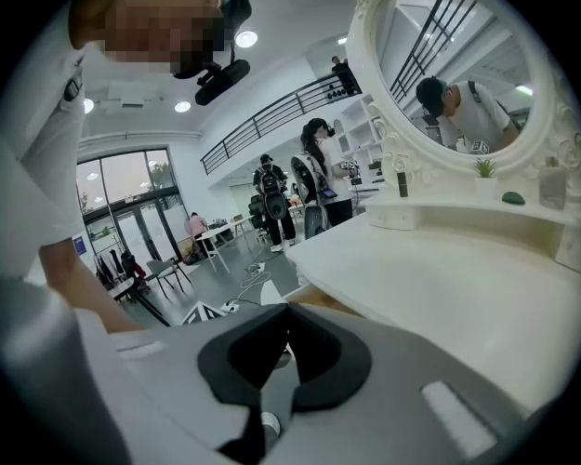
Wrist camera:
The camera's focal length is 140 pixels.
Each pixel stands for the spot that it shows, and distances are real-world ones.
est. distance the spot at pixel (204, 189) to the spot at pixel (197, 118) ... 2.73 metres
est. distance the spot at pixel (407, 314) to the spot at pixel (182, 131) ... 6.75 metres
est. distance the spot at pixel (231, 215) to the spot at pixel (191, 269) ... 2.94 metres
